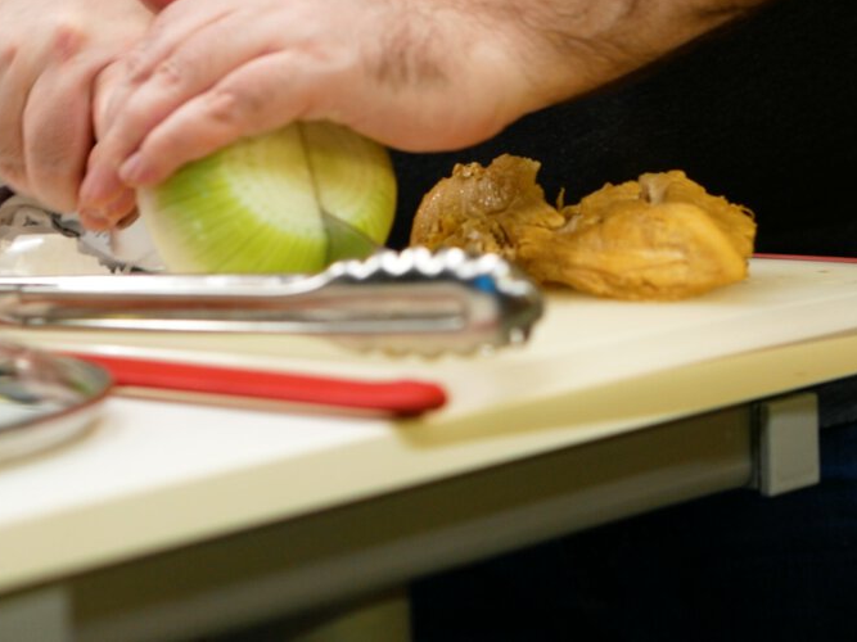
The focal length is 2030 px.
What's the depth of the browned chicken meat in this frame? 753 mm
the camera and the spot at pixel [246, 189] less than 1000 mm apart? yes
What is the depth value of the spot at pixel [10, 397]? 627 mm
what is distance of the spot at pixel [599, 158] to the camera 1058 mm
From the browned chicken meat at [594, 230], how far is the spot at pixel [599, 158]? 310 mm
